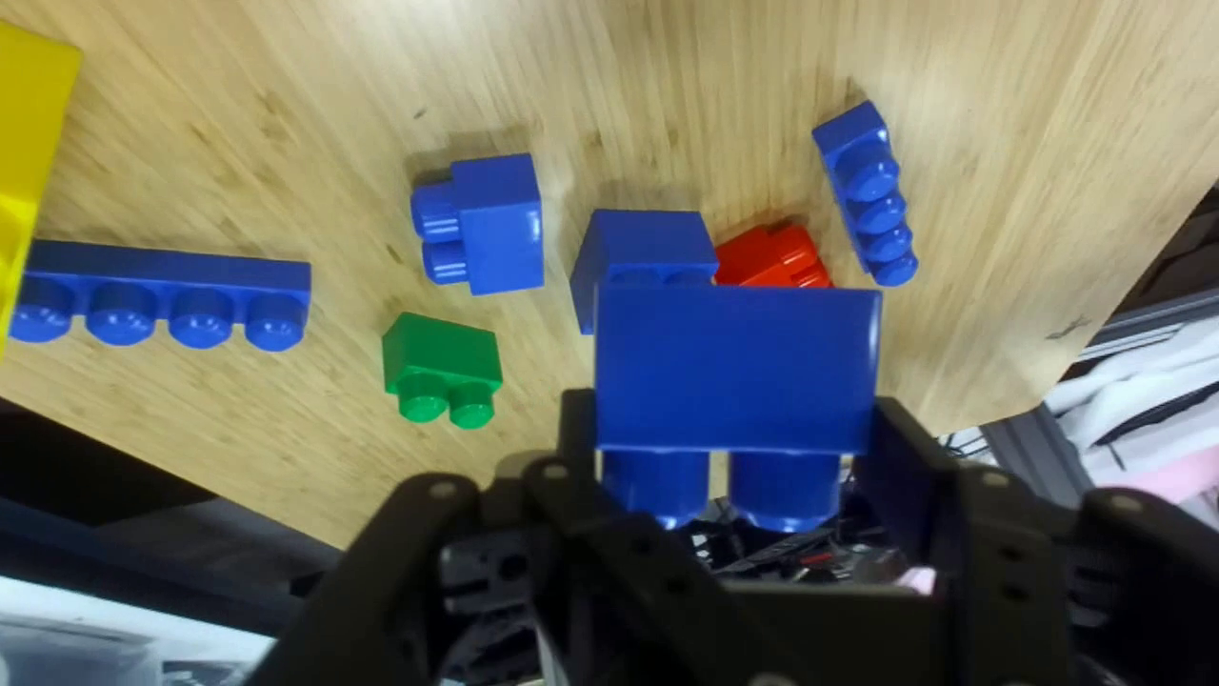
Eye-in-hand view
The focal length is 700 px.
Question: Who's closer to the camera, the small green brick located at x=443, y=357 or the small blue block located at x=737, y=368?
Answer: The small blue block

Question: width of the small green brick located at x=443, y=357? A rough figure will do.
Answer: 7 cm

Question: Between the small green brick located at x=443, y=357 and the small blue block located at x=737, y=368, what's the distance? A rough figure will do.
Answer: 28 cm

